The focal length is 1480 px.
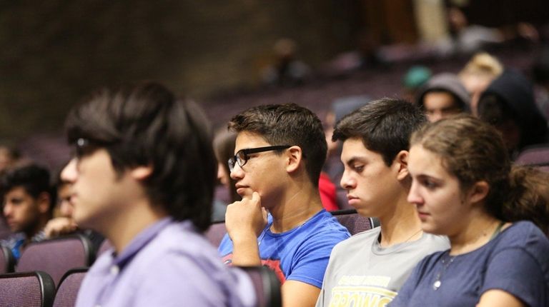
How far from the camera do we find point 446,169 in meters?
3.51

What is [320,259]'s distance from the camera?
189 inches

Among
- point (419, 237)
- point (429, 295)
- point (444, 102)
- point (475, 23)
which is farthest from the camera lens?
point (475, 23)

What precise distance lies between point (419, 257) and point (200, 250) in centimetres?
145

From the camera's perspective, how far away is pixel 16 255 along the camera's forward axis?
26.8ft

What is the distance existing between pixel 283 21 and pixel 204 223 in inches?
955

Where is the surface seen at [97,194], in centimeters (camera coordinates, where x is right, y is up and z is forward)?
(-34, -8, 285)

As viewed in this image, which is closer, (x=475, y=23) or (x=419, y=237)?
(x=419, y=237)

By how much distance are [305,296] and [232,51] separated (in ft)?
72.3

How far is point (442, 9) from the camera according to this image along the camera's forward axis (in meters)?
27.4

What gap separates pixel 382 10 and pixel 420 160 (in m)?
24.8

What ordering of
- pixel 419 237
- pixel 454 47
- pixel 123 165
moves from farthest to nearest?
pixel 454 47 → pixel 419 237 → pixel 123 165

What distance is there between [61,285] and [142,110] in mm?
2584

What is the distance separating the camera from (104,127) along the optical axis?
111 inches

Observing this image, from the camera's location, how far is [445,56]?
18016 millimetres

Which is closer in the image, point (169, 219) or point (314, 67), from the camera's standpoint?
point (169, 219)

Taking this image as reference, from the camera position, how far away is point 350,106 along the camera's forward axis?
947 cm

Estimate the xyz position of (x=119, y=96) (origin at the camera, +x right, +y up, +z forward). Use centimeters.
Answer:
(-30, 11, 289)

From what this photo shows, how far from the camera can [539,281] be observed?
326cm

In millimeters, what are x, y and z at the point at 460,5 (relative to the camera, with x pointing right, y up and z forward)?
(3390, 2711, 26984)

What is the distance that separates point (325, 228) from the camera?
16.5ft

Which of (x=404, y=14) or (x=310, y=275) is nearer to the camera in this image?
(x=310, y=275)

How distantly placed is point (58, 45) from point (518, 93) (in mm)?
16784
